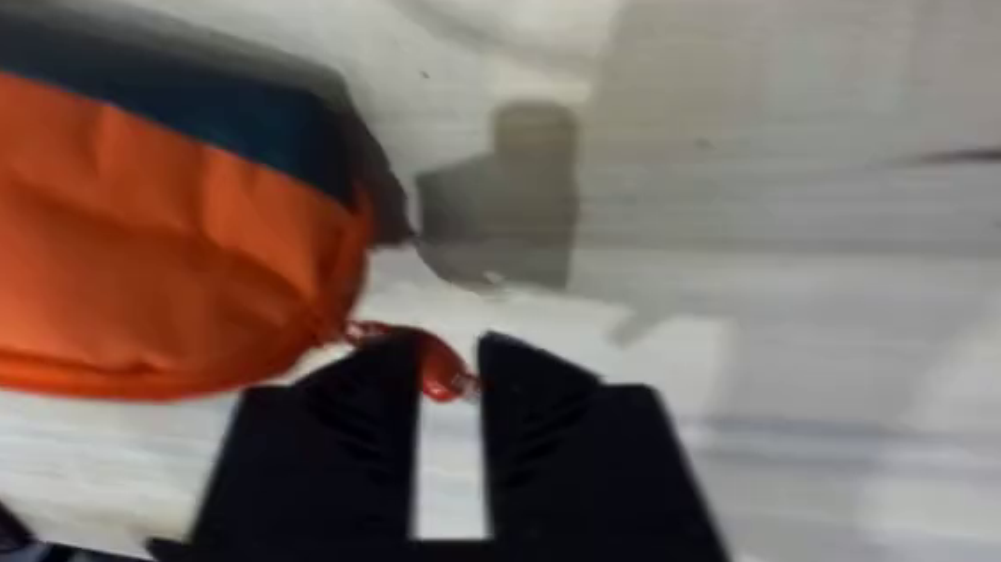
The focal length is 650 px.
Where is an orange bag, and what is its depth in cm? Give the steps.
Position in the image: (120, 239)
Endpoints: (93, 395), (125, 82)
Apparent span = sqrt((125 - 93)^2 + (395 - 82)^2) = 315 px
True span: about 8.4 cm
Distance from the camera = focal length * true span / apparent span = 650 * 8.4 / 315 = 17.3 cm
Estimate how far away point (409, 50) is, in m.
0.18
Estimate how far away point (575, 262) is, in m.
0.22
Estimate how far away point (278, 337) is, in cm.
18.7
